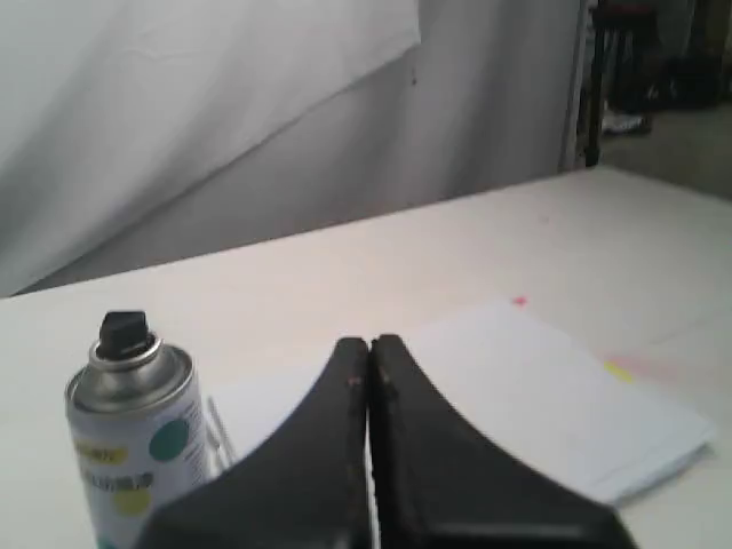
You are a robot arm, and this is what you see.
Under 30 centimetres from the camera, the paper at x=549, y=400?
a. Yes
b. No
b.
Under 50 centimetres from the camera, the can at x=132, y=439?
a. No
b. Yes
b.
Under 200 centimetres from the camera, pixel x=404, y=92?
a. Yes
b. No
a.
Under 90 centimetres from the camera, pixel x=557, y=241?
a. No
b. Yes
b.
